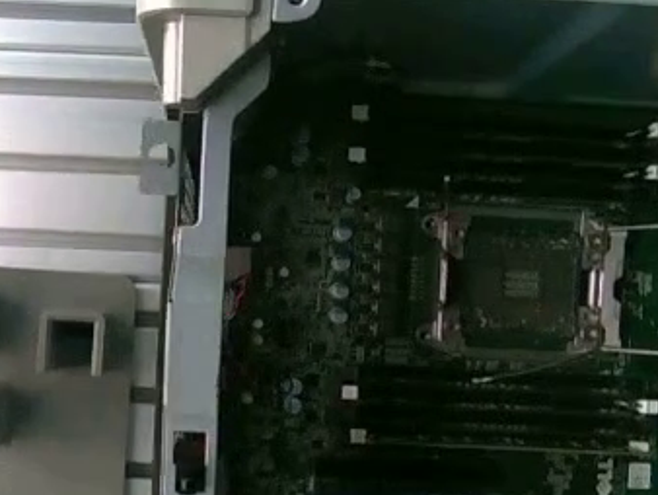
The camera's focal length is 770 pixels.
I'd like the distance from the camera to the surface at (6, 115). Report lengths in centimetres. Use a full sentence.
The z-distance from the camera to the surface at (6, 115) is 39.3 centimetres.

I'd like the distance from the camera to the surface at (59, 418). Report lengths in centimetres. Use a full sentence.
The z-distance from the camera to the surface at (59, 418) is 37.9 centimetres.

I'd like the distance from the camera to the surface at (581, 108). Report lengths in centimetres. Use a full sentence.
The z-distance from the camera to the surface at (581, 108) is 41.3 centimetres.

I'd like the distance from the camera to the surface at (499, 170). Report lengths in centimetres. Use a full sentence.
The z-distance from the camera to the surface at (499, 170) is 40.6 centimetres.

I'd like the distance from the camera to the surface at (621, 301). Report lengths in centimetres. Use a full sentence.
The z-distance from the camera to the surface at (621, 301) is 41.1 centimetres.

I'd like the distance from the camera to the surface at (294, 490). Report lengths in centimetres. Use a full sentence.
The z-distance from the camera to the surface at (294, 490) is 38.1 centimetres.

